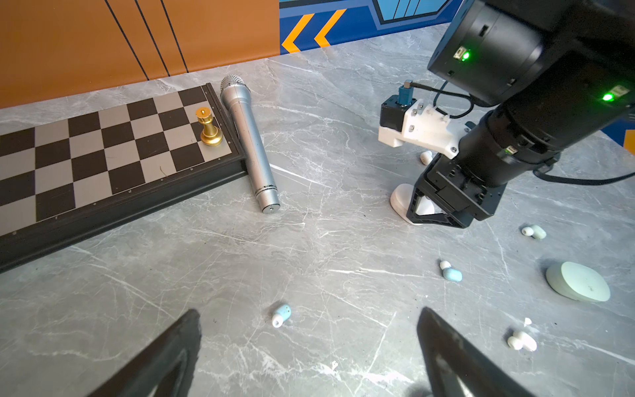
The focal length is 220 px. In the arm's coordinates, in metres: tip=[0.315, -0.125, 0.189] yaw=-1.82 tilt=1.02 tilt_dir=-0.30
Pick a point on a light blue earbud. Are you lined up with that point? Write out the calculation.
Light blue earbud: pixel (281, 314)
Spot straight below the gripper: (292, 333)
Error right in the image ≈ -0.012 m
Error up in the image ≈ 0.016 m
Image right, in the arm's axes = (cos(yaw), sin(yaw)) = (cos(-1.82), sin(-1.82)) = (-0.247, -0.969)
Image up, in the arm's axes = (-sin(yaw), cos(yaw)) = (0.969, -0.247)
Move = error right · image right + error up · image up = -0.012 · (-0.247, -0.969) + 0.016 · (0.969, -0.247) = (0.018, 0.008) m
Target = tip + move = (0.315, -0.125) + (0.018, 0.008) = (0.333, -0.117) m
Distance to move = √(0.018² + 0.008²) = 0.01970 m
Lined up (within 0.02 m)? 0.01970 < 0.02, so yes
